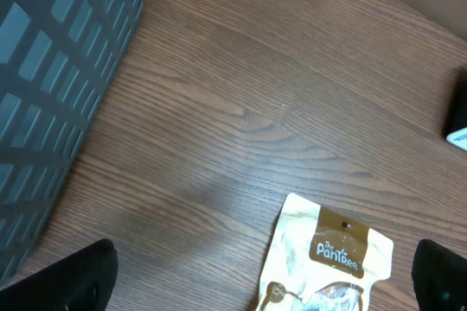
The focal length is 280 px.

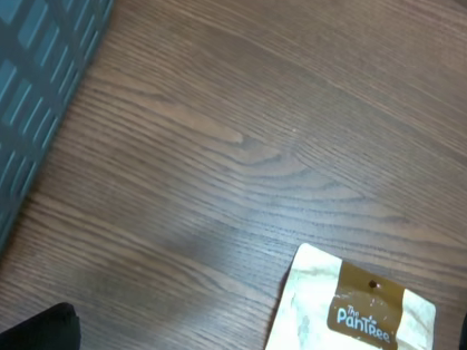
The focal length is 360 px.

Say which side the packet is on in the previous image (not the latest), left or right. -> Right
